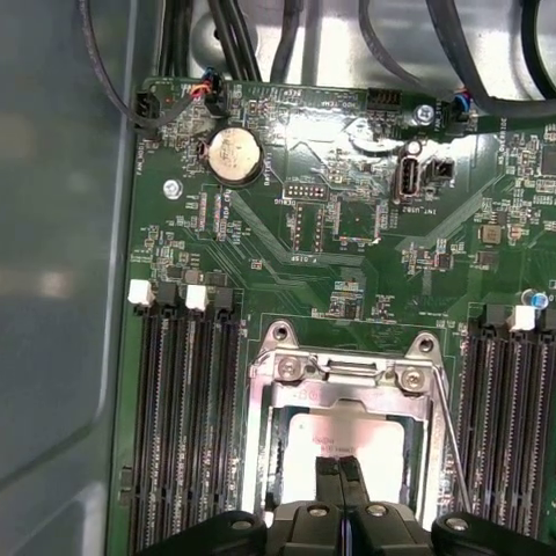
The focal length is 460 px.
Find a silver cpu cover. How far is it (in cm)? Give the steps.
Pixel: (320, 402)
Endpoints: (248, 415), (444, 430)
Size in pixels = √((444 − 248)² + (430 − 415)²) = 197 px
True size ≈ 7.5 cm
Depth = focal length × true size ÷ size in pixels = 460 × 7.5 ÷ 197 = 17.5 cm
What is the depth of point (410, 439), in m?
0.17
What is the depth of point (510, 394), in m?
0.17
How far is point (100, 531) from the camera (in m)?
0.18
